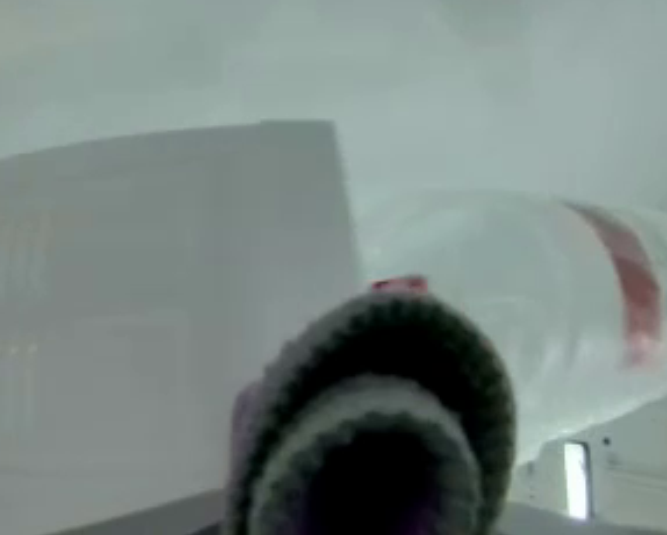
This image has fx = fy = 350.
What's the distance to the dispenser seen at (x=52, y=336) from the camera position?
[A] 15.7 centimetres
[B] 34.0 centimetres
[A] 15.7 centimetres
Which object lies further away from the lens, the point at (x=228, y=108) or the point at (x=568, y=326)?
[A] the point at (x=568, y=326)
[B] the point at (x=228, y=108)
[B] the point at (x=228, y=108)
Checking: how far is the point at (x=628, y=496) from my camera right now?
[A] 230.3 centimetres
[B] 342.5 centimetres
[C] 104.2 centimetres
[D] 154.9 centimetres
[D] 154.9 centimetres
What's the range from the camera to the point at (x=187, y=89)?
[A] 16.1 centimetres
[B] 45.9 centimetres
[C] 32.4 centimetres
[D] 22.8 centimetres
[B] 45.9 centimetres
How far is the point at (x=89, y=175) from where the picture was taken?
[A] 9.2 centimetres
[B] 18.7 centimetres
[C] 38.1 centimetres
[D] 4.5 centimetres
[B] 18.7 centimetres
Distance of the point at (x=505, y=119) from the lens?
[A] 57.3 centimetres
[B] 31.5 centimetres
[A] 57.3 centimetres
